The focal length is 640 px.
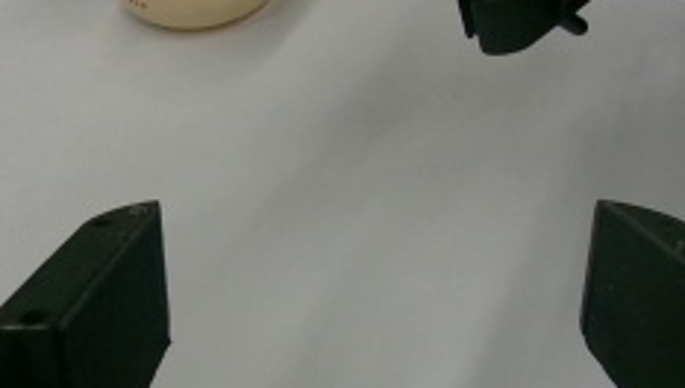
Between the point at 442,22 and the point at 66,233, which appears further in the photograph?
the point at 442,22

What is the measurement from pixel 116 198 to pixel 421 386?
0.526ft

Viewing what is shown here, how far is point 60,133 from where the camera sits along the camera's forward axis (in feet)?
1.046

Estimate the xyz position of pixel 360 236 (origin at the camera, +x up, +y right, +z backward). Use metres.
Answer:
(-0.018, 0.007, -0.272)

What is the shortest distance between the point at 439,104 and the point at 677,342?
0.253m

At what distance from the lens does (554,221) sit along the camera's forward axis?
0.900 ft

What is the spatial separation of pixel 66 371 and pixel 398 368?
179 millimetres

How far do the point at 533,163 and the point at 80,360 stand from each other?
0.257 metres

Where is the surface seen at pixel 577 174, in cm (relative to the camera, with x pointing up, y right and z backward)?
(0.9, 10.6, -29.1)

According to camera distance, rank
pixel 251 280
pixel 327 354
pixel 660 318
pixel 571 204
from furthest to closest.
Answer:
pixel 571 204 → pixel 251 280 → pixel 327 354 → pixel 660 318

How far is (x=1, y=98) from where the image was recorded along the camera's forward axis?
0.338 meters

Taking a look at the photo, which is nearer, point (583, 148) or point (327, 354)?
point (327, 354)

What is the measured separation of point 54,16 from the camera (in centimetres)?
38.7

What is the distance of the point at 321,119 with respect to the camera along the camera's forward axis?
0.320 metres

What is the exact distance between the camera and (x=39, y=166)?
30.5cm

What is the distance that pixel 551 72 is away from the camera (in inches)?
13.26

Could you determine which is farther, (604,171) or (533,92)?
(533,92)

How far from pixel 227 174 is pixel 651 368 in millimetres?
236

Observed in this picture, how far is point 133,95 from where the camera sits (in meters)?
0.336

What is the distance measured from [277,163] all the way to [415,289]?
0.303 feet

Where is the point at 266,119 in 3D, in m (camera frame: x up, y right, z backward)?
(0.038, -0.039, -0.321)

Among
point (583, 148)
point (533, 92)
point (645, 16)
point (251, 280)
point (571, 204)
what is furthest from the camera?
point (645, 16)

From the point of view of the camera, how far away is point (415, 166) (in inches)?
11.72
